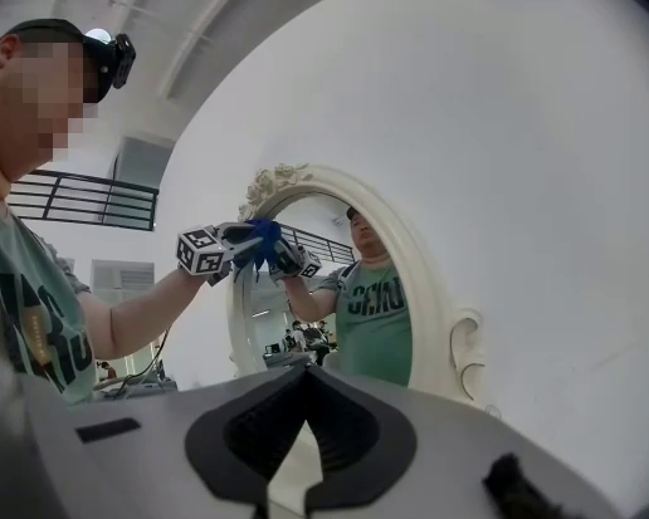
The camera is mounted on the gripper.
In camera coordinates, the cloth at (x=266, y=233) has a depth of 46.7 centimeters.
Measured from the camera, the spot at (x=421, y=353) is 22.4 centimeters away.
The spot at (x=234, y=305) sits 50.7 centimeters from the camera.
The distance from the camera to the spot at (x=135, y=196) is 205.2 centimeters.
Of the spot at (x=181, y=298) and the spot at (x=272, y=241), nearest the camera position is the spot at (x=181, y=298).
